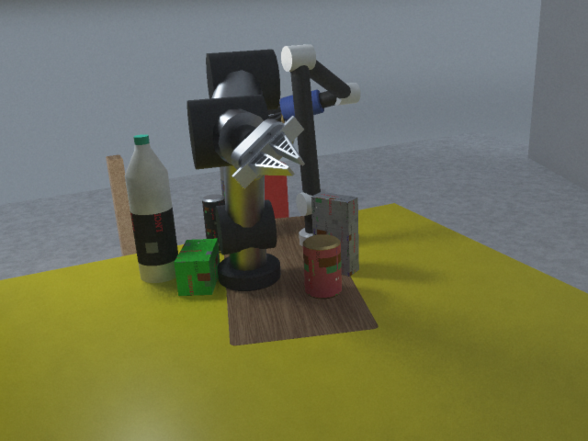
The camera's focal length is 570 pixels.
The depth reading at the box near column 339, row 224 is 118.2 centimeters.
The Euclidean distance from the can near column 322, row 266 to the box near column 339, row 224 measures 12.8 centimeters.
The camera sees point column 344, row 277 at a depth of 120.8 centimeters.
